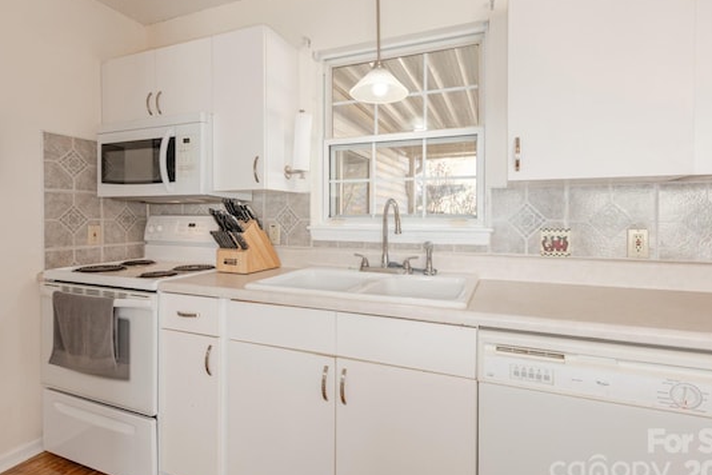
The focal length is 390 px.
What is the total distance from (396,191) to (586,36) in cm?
109

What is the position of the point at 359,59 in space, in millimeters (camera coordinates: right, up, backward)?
(20, 999, -2117)

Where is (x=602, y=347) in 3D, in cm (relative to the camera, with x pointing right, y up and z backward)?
(69, -31, -109)

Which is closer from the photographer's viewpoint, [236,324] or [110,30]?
[236,324]

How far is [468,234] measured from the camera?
184 centimetres

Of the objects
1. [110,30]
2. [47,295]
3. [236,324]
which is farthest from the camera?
[110,30]

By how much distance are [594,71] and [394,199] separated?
3.20ft

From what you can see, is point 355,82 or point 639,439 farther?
point 355,82

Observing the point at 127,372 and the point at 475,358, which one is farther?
the point at 127,372

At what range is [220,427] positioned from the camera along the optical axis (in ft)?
5.33

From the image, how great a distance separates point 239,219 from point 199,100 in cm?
67

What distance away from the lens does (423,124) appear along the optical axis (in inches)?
79.9

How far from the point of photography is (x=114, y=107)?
2.26 metres

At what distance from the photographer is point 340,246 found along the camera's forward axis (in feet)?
6.95

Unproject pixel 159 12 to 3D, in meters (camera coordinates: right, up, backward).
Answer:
(-1.25, 1.44, -2.41)

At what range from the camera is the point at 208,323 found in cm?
162

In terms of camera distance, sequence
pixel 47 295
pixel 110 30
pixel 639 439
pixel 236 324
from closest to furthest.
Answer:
1. pixel 639 439
2. pixel 236 324
3. pixel 47 295
4. pixel 110 30

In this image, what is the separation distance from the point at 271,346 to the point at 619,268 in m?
1.47

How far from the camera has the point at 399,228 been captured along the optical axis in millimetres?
1891

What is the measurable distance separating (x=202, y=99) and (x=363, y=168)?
0.94 meters

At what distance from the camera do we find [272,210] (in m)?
2.27

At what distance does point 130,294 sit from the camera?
68.2 inches

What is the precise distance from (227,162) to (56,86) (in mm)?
1039
